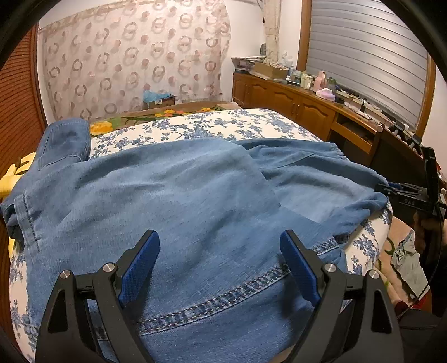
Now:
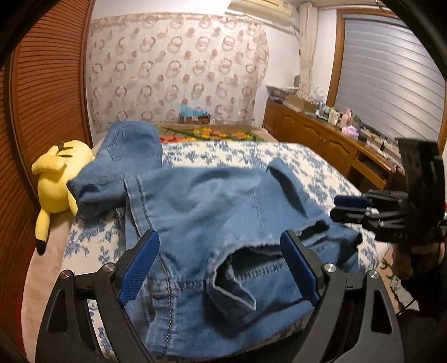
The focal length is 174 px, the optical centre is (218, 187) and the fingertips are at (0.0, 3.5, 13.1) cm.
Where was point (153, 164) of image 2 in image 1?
[64, 166]
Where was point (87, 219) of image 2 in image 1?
[21, 242]
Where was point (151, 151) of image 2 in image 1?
[70, 150]
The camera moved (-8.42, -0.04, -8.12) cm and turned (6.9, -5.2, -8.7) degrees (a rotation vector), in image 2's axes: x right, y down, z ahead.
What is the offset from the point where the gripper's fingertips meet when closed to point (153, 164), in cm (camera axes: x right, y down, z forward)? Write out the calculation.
Match in image 1: (64, 166)
Lens distortion: too large to triangulate
Estimated depth ~ 26.8 cm
Right of the camera ~ -10.7 cm
Down from the camera ~ -3.7 cm
Offset = (right, down, depth) - fingertips = (-10.7, -3.7, 26.8) - (0.0, 3.5, 13.1) = (-10.7, -7.2, 13.7) cm
If I closed now, would that point be between the fingertips? no
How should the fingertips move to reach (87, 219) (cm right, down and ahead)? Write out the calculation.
Match in image 1: (21, 242)
Lens distortion: too large to triangulate
Estimated depth ~ 21.1 cm
Right of the camera ~ -20.7 cm
Down from the camera ~ 4.9 cm
Offset = (right, down, depth) - fingertips = (-20.7, 4.9, 21.1) - (0.0, 3.5, 13.1) = (-20.7, 1.4, 8.0) cm
If I closed now, would that point be between the fingertips? no
